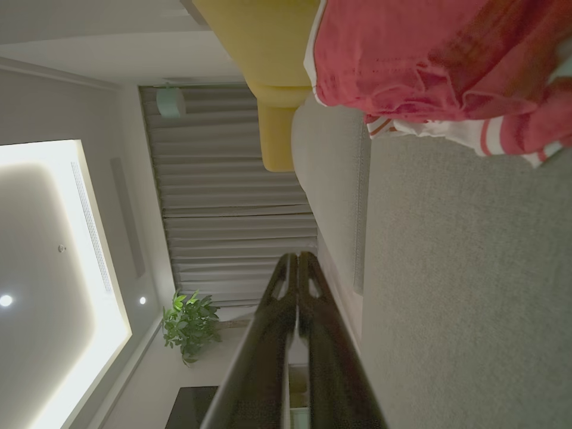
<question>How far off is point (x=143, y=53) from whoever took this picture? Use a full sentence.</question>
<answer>The camera is separated from point (x=143, y=53) by 209.0 centimetres.</answer>
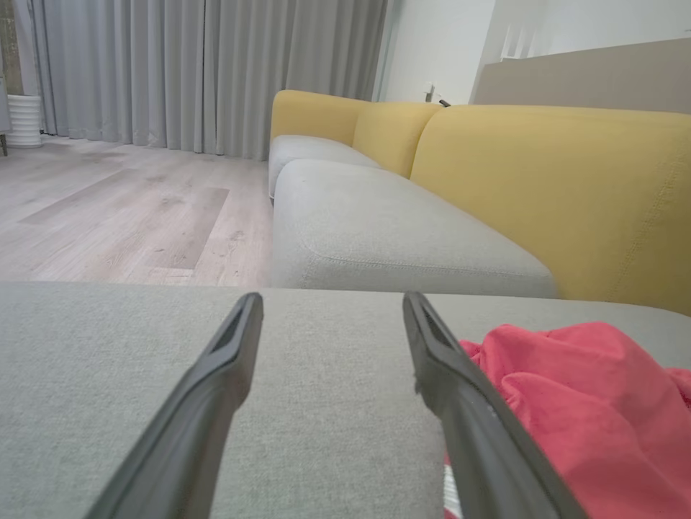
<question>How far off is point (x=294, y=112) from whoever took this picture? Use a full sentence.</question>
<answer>The camera is separated from point (x=294, y=112) by 279.0 centimetres.</answer>
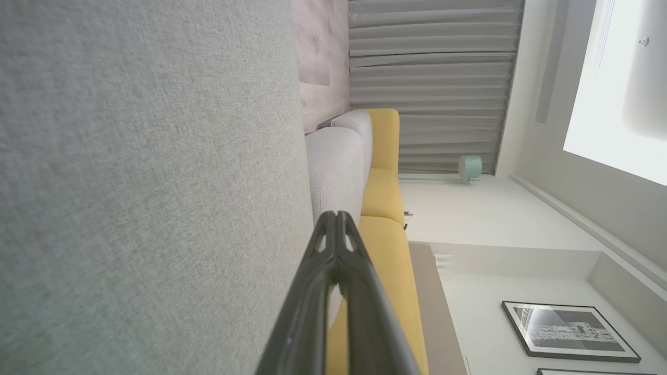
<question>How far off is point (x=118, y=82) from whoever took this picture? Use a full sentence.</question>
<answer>The camera is separated from point (x=118, y=82) by 10.2 centimetres.</answer>
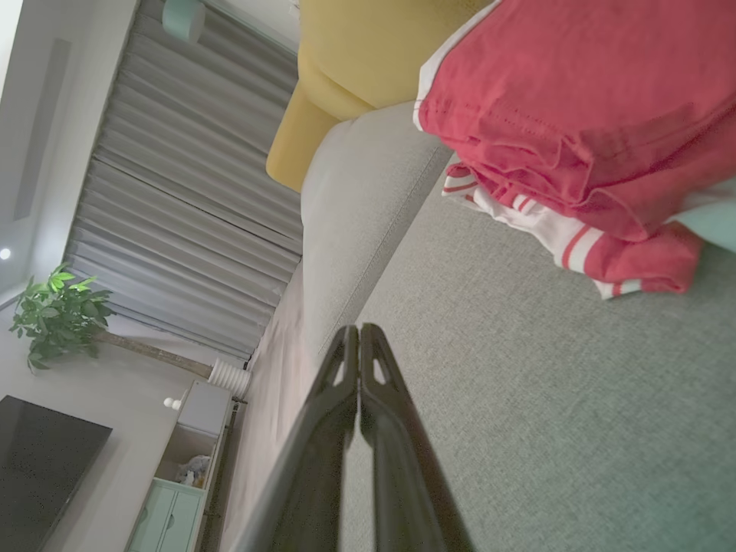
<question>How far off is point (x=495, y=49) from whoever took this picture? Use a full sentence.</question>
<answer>The camera is separated from point (x=495, y=49) by 19.3 centimetres.</answer>
